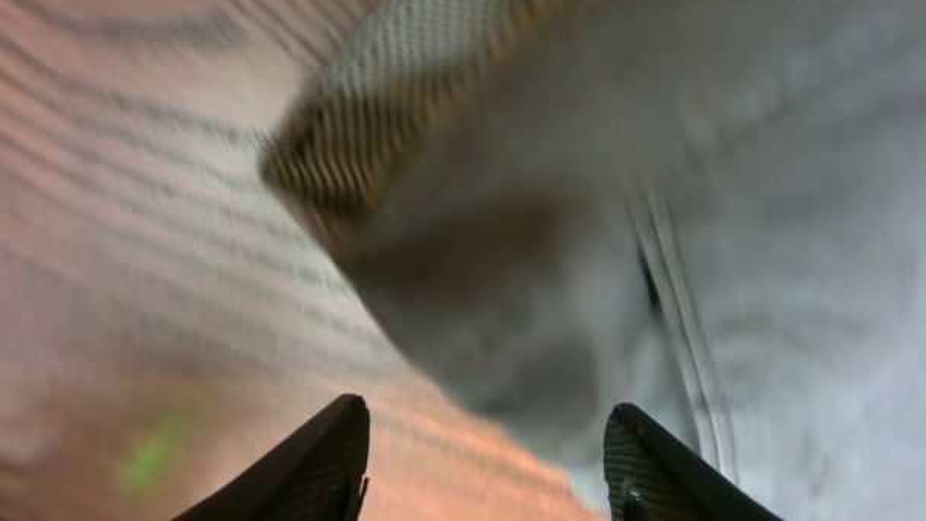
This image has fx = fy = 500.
end effector lateral offset to the grey cloth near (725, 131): right: 4.7 centimeters
fingertips to the grey cloth along approach axis: 2.7 centimeters
the grey cloth up/down offset (gripper frame): up: 4.9 centimeters
